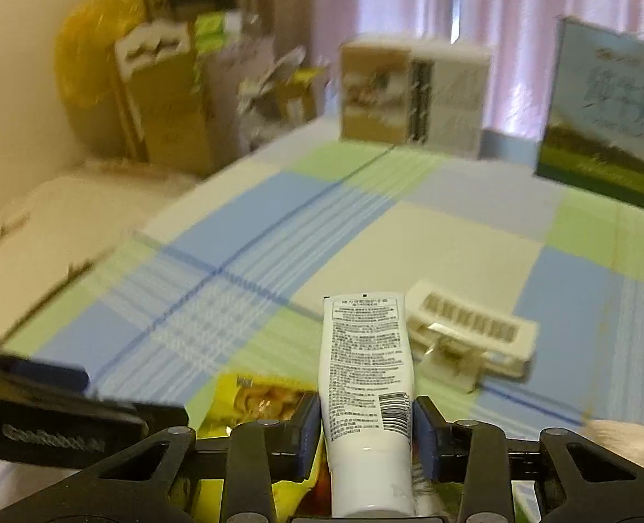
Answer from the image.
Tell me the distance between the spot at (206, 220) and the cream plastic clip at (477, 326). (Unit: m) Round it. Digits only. 0.27
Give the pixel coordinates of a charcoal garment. not in the image
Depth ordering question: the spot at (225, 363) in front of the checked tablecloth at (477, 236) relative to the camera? yes
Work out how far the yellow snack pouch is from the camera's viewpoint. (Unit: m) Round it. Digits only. 0.20
